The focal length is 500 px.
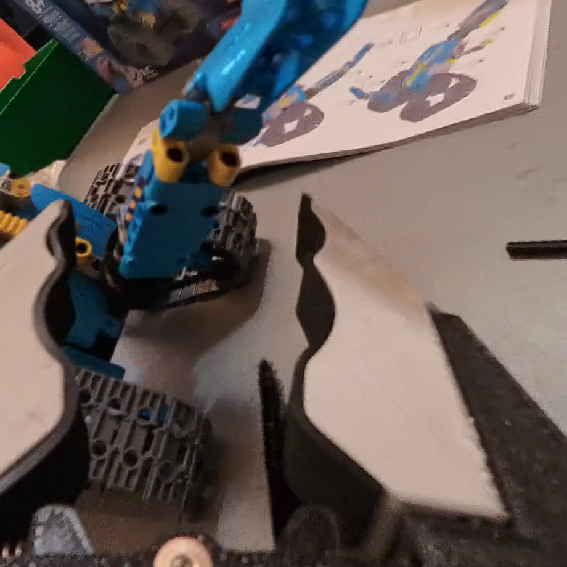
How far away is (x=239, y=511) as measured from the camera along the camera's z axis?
0.19m

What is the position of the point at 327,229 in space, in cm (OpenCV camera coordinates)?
(0.9, -1.3, 11.9)

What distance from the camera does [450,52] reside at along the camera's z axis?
277mm

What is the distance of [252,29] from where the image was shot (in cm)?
9.4

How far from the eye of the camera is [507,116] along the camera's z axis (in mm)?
233

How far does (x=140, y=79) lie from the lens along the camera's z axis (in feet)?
1.94

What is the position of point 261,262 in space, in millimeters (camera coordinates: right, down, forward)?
(-15, -13, 271)

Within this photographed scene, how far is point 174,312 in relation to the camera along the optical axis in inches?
11.37

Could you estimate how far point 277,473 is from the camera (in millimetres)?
193

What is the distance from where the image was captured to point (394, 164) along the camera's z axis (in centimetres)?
25.6

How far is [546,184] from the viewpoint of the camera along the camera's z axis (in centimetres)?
20.3

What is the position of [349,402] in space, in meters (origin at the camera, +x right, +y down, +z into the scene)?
(0.009, 0.017, 0.079)
